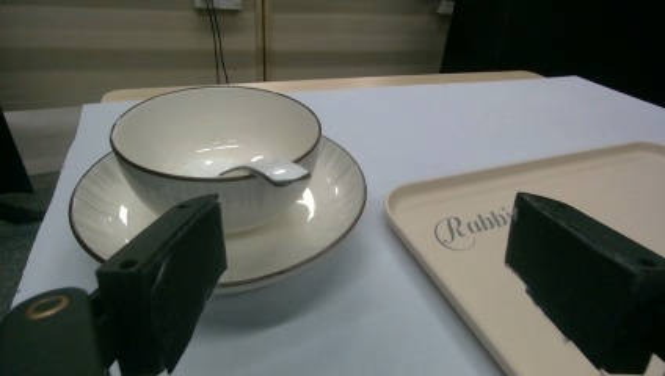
Work out how far the point at (347, 301) is from the point at (57, 36). I need it in cm. Format: JSON
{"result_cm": 137.3}
Work out how far the point at (381, 212) is from the point at (162, 121). I need it in cm. Format: JSON
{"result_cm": 16.3}
Work out how far the point at (560, 30) is from the point at (565, 180). I need it in cm. Format: JSON
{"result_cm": 114.5}
